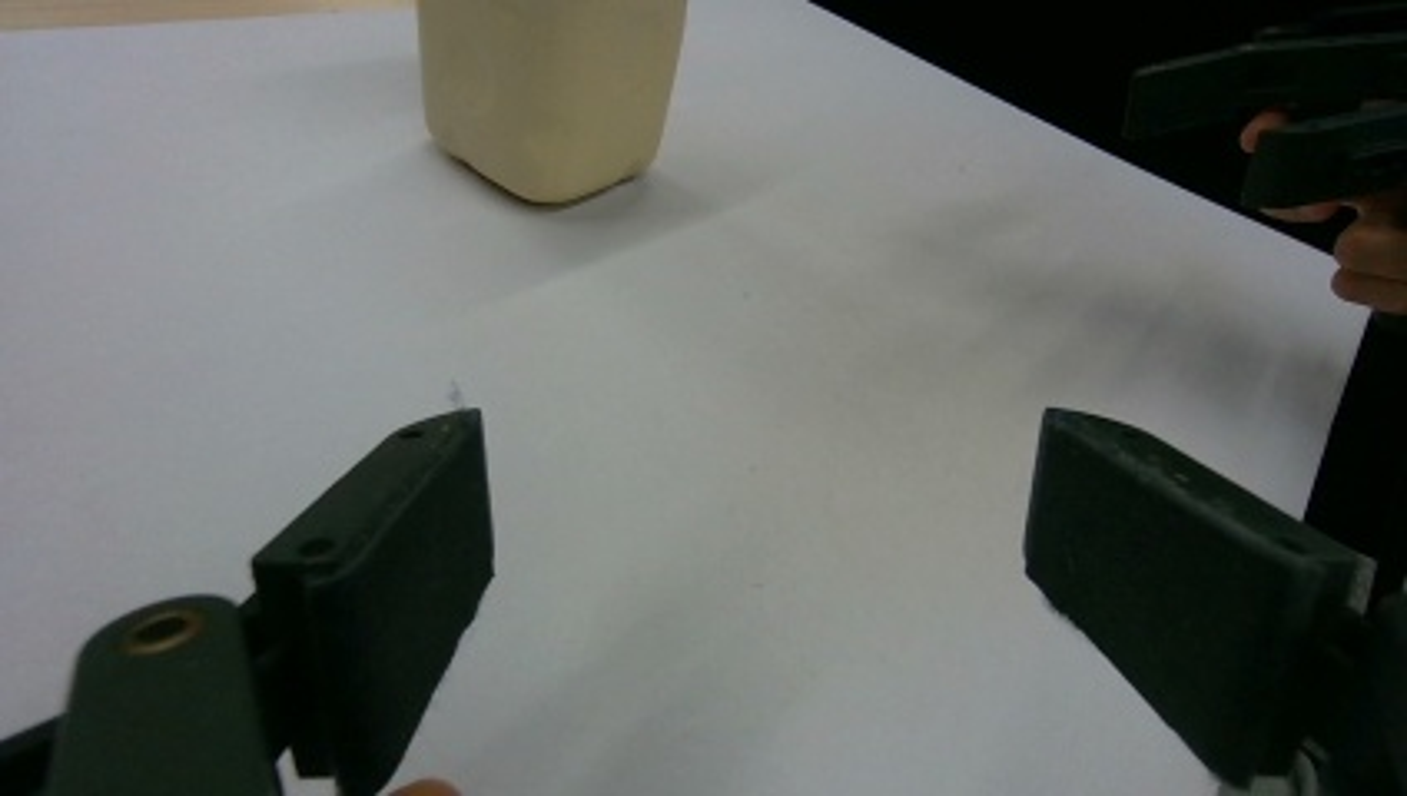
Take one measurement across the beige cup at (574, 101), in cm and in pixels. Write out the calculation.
Actual size ≈ 9.9 cm
Edge pixels: (426, 101), (668, 101)
Size in the image = 668 − 426 = 242 px
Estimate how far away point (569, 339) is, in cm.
24.8
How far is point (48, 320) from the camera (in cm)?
20.2
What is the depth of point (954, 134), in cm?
47.9
